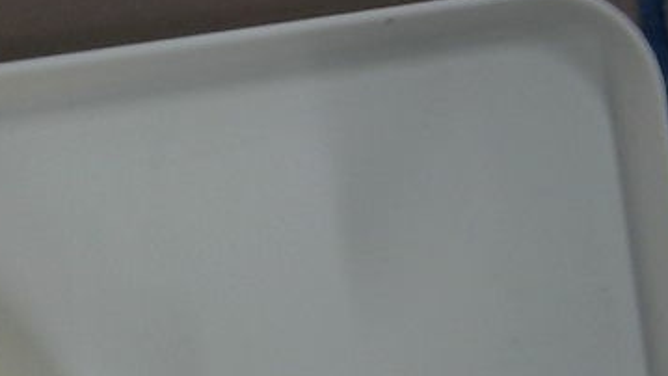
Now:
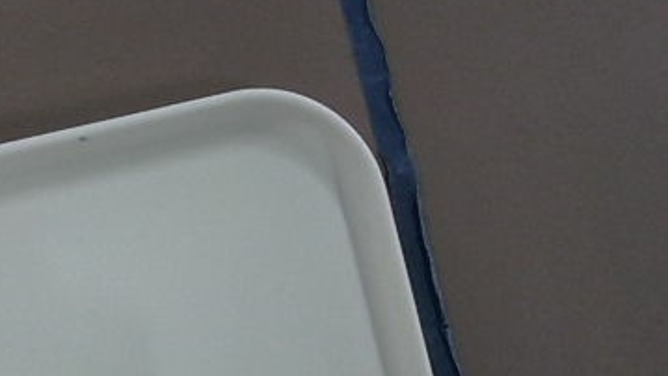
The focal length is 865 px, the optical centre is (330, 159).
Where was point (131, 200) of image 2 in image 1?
[417, 86]
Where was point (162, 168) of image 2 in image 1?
[448, 59]
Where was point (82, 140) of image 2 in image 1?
[383, 23]
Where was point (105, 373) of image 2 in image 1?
[381, 249]
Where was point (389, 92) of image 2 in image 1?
[665, 5]
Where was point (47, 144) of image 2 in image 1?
[352, 23]
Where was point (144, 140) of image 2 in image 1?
[436, 29]
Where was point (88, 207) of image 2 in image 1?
[377, 90]
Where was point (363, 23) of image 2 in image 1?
out of view
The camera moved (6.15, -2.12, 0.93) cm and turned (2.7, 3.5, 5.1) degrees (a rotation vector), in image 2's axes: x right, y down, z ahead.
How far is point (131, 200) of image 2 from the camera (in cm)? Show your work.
Same point in image 1: (417, 86)
Lens distortion: small
Without the rotation = (417, 86) rotated by (-2.7, -3.5, -5.1) degrees = (359, 122)
Shift in x = 359 - 131 = 228 px
Pixels from centre = 359 - 330 = 29 px
Depth = (focal length · move right - pixels from centre · move ahead) / shift = (865 · 6.15 - 29 · 0.93) / 228 = (5319.75 - 26.97) / 228 = 5292.78 / 228 = 23.2 cm
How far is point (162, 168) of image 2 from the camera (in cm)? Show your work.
Same point in image 1: (448, 59)
Lens distortion: small
Without the rotation = (448, 59) rotated by (-2.7, -3.5, -5.1) degrees = (387, 93)
Shift in x = 387 - 162 = 225 px
Pixels from centre = 387 - 330 = 57 px
Depth = (focal length · move right - pixels from centre · move ahead) / shift = (865 · 6.15 - 57 · 0.93) / 225 = (5319.75 - 53.01) / 225 = 5266.74 / 225 = 23.4 cm
